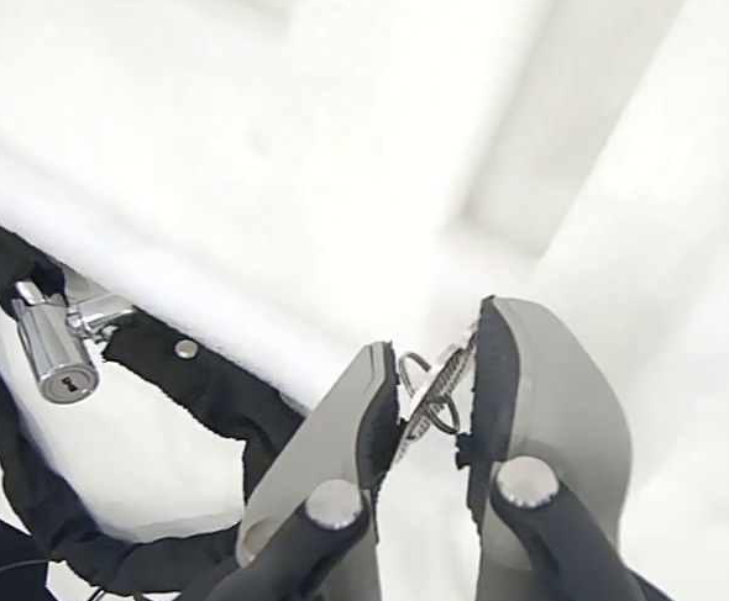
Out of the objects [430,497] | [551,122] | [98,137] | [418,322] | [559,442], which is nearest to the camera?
[559,442]

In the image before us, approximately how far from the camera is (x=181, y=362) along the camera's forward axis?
0.723ft

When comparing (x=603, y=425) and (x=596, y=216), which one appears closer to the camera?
(x=603, y=425)

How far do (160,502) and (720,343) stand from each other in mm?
275

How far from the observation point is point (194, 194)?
0.546 ft

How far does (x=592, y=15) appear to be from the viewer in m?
0.114

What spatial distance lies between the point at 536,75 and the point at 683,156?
0.113ft

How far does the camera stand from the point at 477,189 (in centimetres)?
13.6

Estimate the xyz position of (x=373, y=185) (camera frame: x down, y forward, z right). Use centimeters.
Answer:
(-2.7, 14.5, 0.1)

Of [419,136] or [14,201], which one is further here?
[14,201]

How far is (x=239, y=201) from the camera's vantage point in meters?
0.162

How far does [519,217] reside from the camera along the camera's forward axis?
13.5 cm

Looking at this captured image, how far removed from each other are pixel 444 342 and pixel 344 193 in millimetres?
44

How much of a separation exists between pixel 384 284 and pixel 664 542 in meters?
0.135

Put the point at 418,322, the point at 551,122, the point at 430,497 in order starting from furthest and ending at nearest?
1. the point at 430,497
2. the point at 418,322
3. the point at 551,122

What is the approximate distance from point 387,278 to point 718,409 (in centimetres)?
10.5

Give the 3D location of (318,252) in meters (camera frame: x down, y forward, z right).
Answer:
(-0.011, 0.157, -0.013)

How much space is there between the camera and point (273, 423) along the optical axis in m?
0.219

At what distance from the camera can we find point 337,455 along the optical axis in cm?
9.8

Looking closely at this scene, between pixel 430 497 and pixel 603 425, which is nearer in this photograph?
pixel 603 425

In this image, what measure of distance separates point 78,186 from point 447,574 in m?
0.194

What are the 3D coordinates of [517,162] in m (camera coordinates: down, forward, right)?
(-0.030, 0.131, 0.033)

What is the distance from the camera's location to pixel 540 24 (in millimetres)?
118
